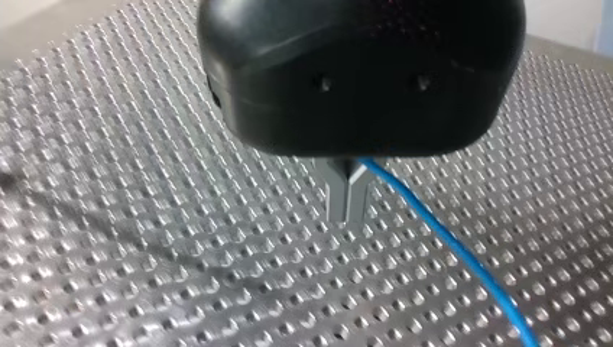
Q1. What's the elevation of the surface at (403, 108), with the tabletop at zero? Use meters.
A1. 0.188 m

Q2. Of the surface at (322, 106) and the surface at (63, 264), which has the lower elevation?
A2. The surface at (63, 264)

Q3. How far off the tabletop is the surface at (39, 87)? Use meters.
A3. 0.000 m

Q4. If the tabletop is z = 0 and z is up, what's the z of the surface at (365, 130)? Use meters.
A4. 0.182 m

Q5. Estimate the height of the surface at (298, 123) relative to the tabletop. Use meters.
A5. 0.182 m

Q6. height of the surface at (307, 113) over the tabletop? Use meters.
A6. 0.184 m

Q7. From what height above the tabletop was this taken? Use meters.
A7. 0.233 m

